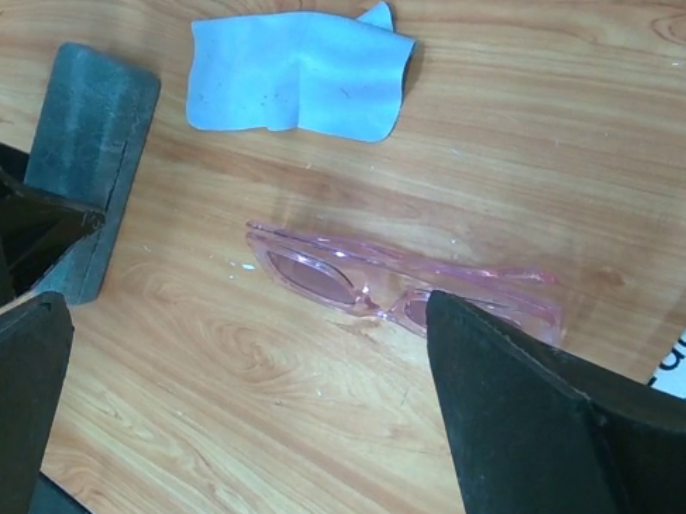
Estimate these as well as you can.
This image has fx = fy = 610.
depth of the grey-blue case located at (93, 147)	13.4 in
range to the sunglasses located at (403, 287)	11.4 in
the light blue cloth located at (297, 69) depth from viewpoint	11.8 in
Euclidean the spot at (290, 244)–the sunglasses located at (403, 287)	2.3 in
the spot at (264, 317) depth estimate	13.2 in
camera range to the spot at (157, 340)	14.7 in
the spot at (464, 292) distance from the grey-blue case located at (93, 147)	8.8 in
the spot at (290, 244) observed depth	11.7 in
